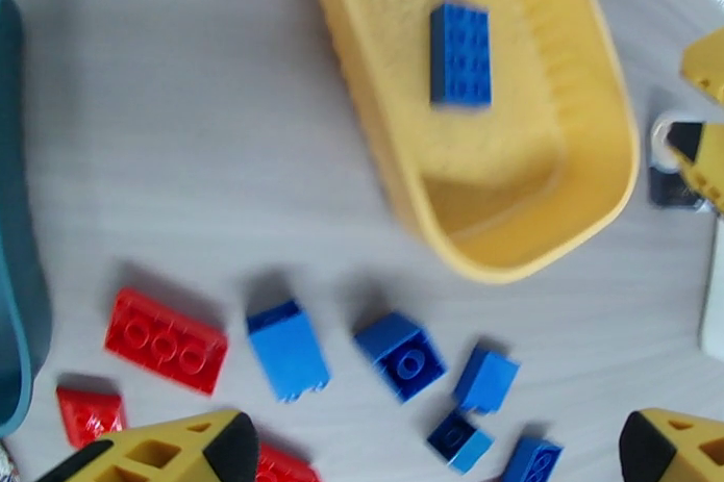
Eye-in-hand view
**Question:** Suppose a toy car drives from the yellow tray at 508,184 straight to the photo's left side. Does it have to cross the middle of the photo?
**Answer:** yes

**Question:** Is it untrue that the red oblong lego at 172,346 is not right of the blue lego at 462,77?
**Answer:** no

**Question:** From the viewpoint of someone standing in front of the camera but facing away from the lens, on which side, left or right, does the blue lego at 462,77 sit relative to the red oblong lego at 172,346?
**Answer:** right

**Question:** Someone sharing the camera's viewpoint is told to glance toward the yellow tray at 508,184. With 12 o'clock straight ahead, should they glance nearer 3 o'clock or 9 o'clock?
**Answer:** 3 o'clock

